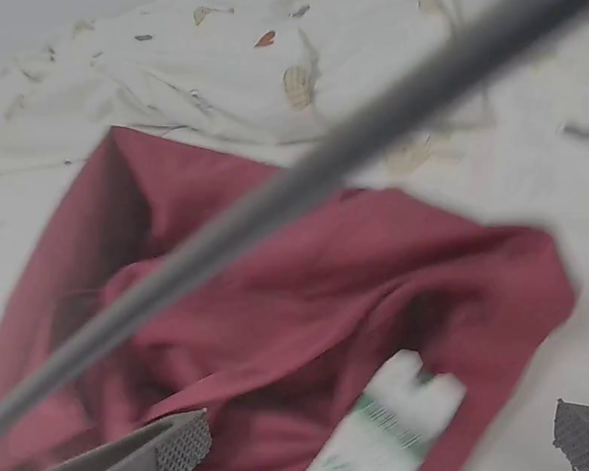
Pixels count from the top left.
the surface at [195, 82]-the surface at [50, 111] closer to camera: the surface at [195, 82]
camera-nearest of the surface at [190, 215] and the surface at [123, 39]: the surface at [190, 215]
the surface at [318, 105] depth: 39.9 cm
distance camera to the surface at [318, 336]: 18.6 cm
the surface at [377, 209] depth (from camera): 18.1 cm
range the surface at [195, 82] to the surface at [377, 209]: 38.6 cm
distance between the surface at [318, 105] and the surface at [190, 215]: 21.1 cm
